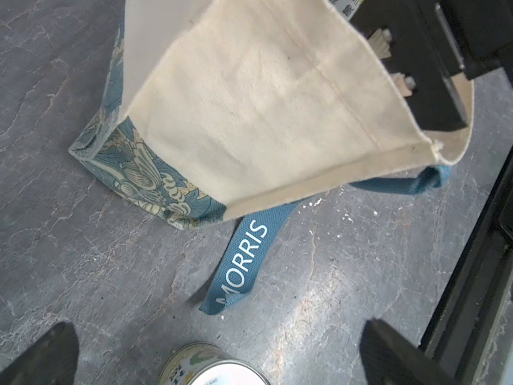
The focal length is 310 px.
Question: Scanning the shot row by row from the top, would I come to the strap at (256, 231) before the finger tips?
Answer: yep

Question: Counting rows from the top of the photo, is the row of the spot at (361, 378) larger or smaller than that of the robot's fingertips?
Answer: larger

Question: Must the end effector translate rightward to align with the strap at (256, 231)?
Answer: yep

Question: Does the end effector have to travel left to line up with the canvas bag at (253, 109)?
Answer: nope

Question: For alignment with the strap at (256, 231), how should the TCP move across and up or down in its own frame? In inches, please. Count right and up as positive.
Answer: [2, -5]

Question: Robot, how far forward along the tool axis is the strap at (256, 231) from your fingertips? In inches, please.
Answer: 7

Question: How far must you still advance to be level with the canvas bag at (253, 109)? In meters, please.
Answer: 0.08

